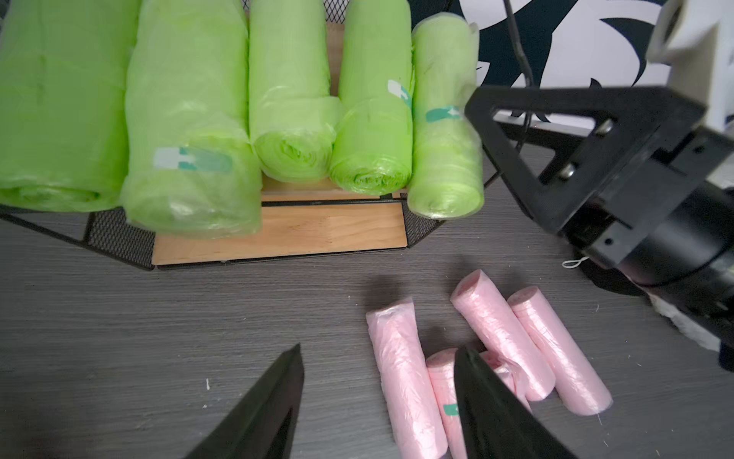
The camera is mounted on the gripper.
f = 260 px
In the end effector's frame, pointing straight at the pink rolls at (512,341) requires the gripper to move down.
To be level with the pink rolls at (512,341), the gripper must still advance 14.4 centimetres.
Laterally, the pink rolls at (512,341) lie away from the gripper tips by 16.1 centimetres to the right.
